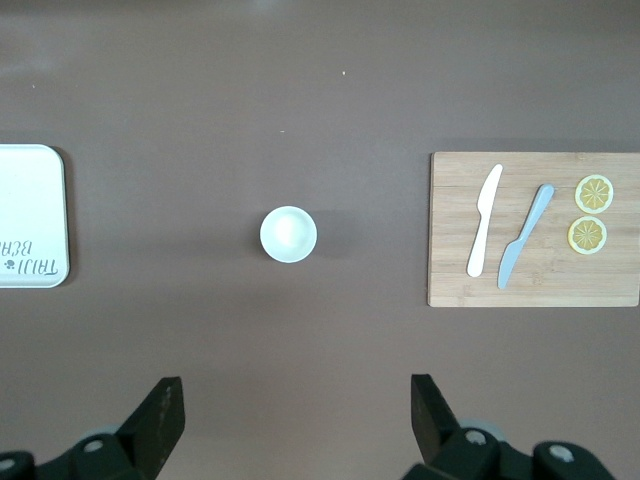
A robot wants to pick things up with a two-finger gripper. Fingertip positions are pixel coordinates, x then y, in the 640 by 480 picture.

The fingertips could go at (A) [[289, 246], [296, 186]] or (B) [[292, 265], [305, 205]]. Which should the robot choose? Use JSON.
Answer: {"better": "B", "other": "finger_hits_object"}

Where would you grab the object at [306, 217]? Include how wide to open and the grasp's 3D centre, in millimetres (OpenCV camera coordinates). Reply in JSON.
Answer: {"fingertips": [[257, 232], [317, 250]], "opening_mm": 89, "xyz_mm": [-50, 0, 558]}

